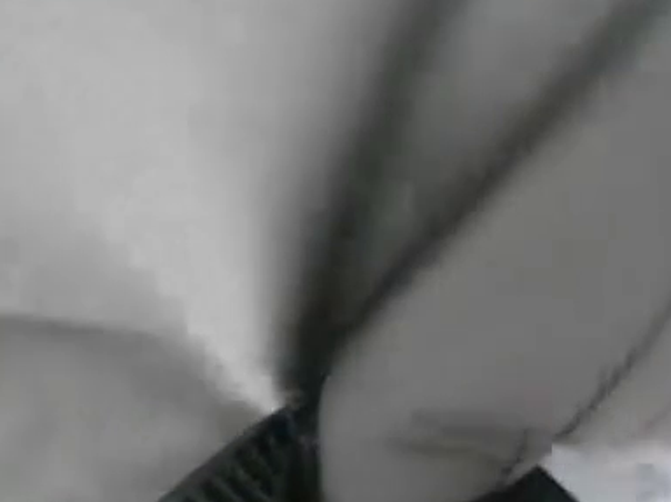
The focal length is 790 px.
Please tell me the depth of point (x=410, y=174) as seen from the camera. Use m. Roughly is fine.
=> Approximately 0.11 m.
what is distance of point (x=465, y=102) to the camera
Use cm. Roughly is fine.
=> Approximately 10 cm.
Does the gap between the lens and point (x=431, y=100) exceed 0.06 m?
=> Yes.
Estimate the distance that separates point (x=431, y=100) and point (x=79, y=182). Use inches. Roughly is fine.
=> Approximately 2 in.
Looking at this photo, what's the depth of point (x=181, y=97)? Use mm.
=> Approximately 108 mm.
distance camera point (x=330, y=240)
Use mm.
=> Approximately 113 mm.
